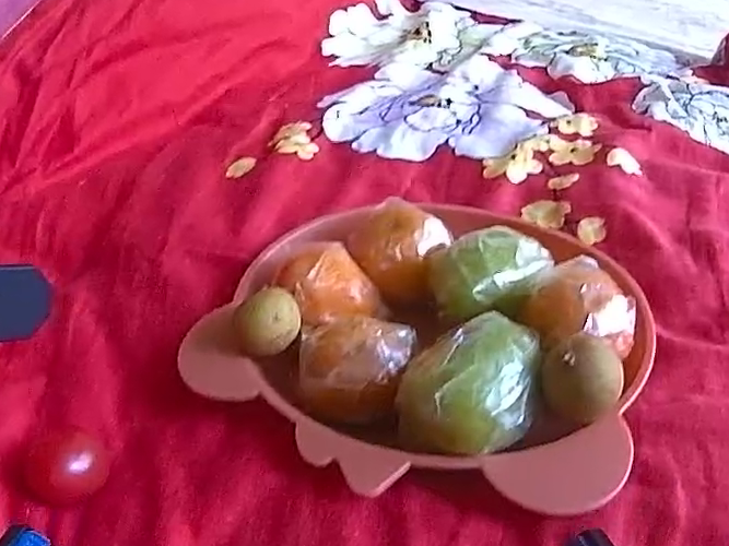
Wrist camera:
Prompt: To switch this shot from landscape to portrait, suppose you rotate it a quarter turn to the right, clockwise. Would the brown round fruit at pixel (583,372) then sit below or above the cherry tomato at pixel (67,466)?
[1] below
[2] above
Response: [1] below

Prompt: If this shot were displayed mirrored, like a selfie preview, is the green fruit at pixel (467,398) on the right or left of the cherry tomato at pixel (67,466)?
[1] right
[2] left
Response: [2] left

Prompt: Left or right: which direction should I push the bowl at pixel (559,472) to widen its gap from the photo's centre line?
[1] right
[2] left
Response: [1] right

Prompt: Measured horizontally, which side edge of the photo is a longer distance from the brown round fruit at pixel (583,372): right or left?
[1] left
[2] right
Response: [1] left

Prompt: If this image were a map with north pointing up, which of the cherry tomato at pixel (67,466) or the brown round fruit at pixel (583,372) would lie further north?
[1] the brown round fruit
[2] the cherry tomato
Response: [1] the brown round fruit

